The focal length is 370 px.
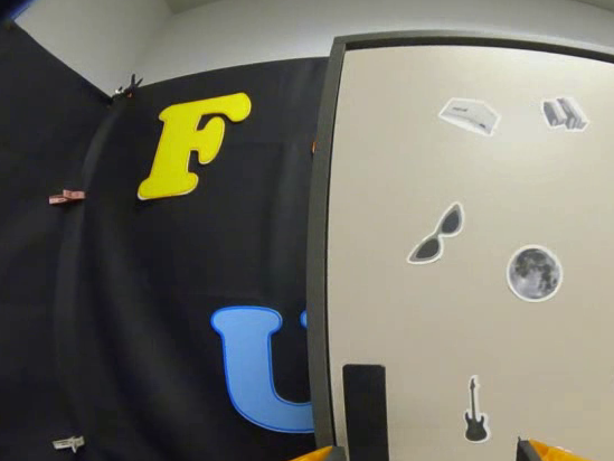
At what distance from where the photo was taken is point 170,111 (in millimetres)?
1021

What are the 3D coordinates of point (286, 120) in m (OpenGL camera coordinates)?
(-0.067, 0.314, -0.890)

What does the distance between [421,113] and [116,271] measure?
0.908m

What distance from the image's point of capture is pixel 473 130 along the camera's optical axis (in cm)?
26.6

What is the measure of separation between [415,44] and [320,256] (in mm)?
255

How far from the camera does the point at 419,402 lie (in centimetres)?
22.3

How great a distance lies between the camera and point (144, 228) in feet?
3.051

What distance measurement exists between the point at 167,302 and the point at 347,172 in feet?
2.373

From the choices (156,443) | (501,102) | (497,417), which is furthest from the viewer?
(156,443)

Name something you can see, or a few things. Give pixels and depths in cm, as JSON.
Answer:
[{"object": "dark vertical handle", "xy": [367, 435], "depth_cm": 22.9}, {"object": "tall cabinet", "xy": [522, 209], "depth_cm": 23.6}]

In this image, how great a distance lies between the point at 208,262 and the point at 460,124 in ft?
2.276

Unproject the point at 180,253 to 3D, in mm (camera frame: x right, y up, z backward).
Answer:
(-316, -51, -874)

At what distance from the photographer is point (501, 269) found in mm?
230

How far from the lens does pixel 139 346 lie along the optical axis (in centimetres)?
84.3

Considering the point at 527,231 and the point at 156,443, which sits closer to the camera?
the point at 527,231

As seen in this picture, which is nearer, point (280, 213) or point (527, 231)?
point (527, 231)

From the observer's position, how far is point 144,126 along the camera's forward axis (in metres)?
1.042

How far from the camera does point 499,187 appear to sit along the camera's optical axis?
24.6cm
